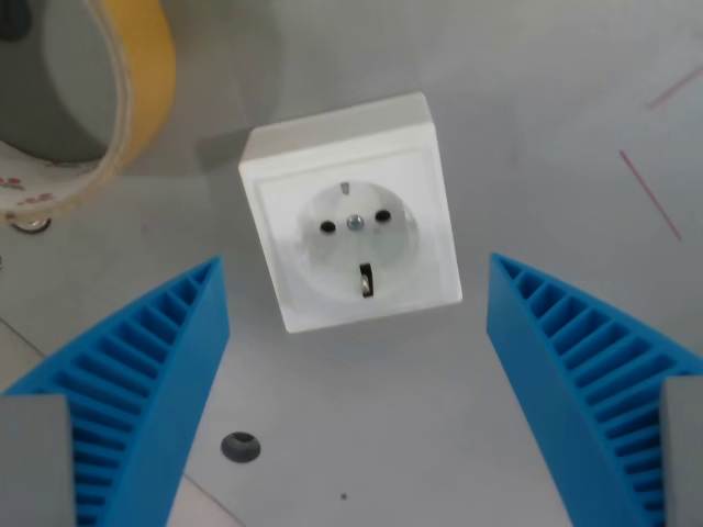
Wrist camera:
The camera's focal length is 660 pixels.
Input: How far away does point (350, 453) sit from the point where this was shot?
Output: 304 millimeters from the camera.
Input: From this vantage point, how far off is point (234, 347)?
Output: 280 millimeters, roughly.
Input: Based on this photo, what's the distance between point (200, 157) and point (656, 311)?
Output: Best guess: 191 millimeters.
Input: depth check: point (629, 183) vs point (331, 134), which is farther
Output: Probably point (629, 183).
